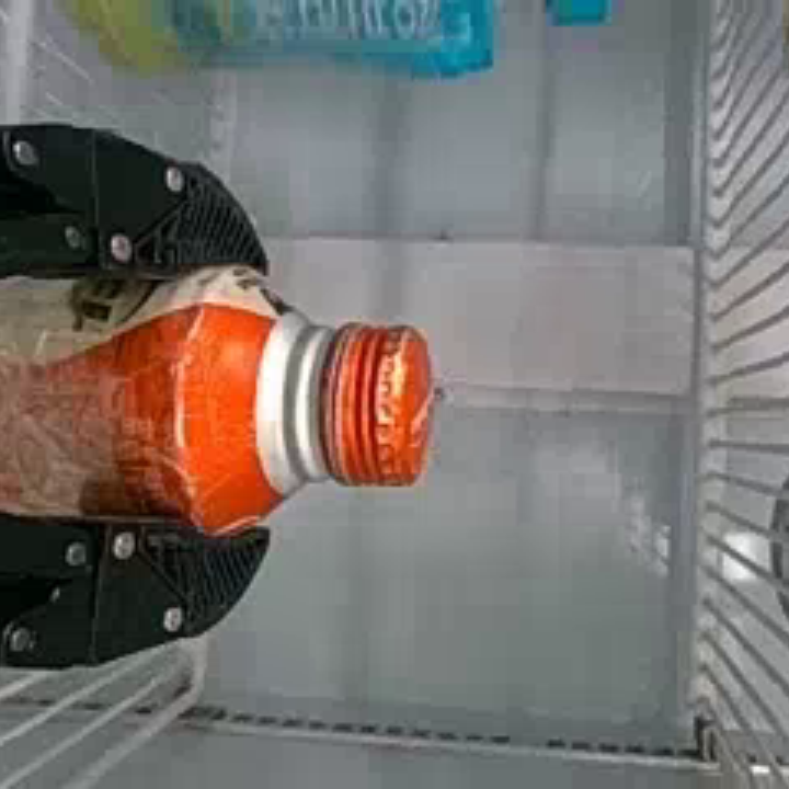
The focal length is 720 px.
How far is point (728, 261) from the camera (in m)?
0.393
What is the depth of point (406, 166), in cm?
43.3
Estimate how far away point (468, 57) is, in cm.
27.5
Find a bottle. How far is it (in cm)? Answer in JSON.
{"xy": [129, 399], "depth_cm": 12.8}
